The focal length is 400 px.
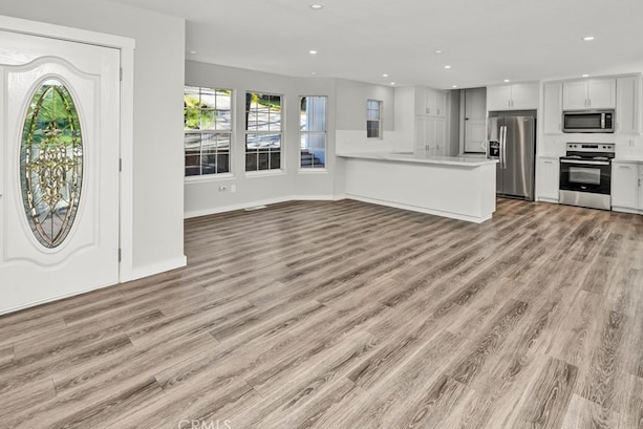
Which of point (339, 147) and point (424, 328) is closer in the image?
point (424, 328)

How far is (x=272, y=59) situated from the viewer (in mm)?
5931

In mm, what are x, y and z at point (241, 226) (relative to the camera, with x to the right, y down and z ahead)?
(-1162, 168, 5820)

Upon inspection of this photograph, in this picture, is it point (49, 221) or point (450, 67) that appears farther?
point (450, 67)

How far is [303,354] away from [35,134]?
8.34ft

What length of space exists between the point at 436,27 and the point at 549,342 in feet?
10.5

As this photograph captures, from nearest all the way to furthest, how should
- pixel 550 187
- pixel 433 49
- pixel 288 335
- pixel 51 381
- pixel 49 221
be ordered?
pixel 51 381 < pixel 288 335 < pixel 49 221 < pixel 433 49 < pixel 550 187

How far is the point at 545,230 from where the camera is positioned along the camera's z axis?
18.5ft

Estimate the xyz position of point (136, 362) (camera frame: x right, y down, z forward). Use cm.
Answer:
(-105, 84, 228)

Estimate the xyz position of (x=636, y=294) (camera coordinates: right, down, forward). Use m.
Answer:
(2.59, 0.65, 3.33)

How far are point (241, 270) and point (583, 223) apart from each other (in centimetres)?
520

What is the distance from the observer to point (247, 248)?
4.67 m

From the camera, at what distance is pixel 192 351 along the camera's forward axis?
2402 millimetres

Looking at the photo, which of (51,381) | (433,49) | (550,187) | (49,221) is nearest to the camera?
(51,381)

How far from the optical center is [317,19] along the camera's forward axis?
12.8 feet

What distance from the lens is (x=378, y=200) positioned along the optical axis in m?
7.64

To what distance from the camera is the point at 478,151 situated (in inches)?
403

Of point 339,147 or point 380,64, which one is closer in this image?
point 380,64

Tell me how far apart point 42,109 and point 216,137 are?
3826 mm

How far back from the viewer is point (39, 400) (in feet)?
6.37

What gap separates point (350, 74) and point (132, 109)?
477 cm

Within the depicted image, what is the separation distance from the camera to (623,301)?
3183mm

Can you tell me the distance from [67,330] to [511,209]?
692cm
